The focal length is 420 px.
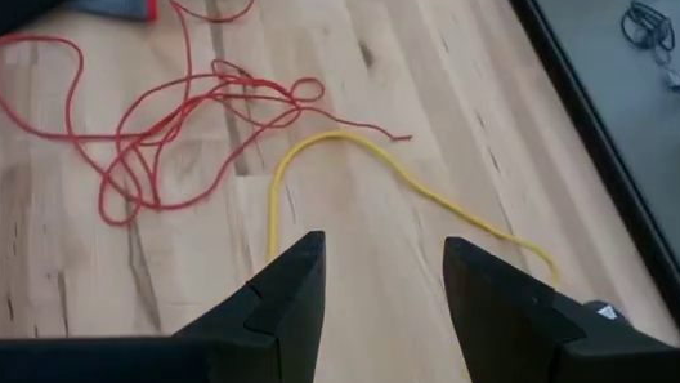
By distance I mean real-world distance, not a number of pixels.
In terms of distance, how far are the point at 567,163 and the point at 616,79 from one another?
1886 mm

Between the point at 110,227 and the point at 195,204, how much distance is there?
5.0cm

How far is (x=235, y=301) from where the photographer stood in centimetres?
6.9

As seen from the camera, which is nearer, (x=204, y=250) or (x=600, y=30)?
(x=204, y=250)

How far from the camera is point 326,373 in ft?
0.85

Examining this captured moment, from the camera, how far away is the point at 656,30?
7.208 feet

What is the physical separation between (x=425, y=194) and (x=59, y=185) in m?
0.25

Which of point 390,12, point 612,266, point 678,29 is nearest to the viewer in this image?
point 612,266

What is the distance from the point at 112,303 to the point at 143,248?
0.114 ft

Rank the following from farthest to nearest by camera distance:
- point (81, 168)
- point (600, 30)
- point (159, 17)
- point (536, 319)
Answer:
point (600, 30)
point (159, 17)
point (81, 168)
point (536, 319)

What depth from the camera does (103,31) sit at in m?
0.30

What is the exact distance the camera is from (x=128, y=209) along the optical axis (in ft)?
0.85

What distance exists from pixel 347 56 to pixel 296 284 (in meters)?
0.33

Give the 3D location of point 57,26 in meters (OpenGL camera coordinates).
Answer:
(-0.200, 0.117, -0.293)

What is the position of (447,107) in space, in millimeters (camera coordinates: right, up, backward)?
(100, 78, -384)

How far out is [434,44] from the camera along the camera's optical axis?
0.41 meters

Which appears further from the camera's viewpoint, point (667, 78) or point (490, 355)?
point (667, 78)

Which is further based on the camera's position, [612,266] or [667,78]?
[667,78]

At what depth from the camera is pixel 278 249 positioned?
280 millimetres

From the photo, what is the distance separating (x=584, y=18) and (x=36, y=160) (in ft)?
7.86

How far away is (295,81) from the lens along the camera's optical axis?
34.1cm

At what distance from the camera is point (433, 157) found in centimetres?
35.4

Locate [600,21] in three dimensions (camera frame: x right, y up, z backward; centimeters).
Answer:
(132.5, 86.3, -204.7)
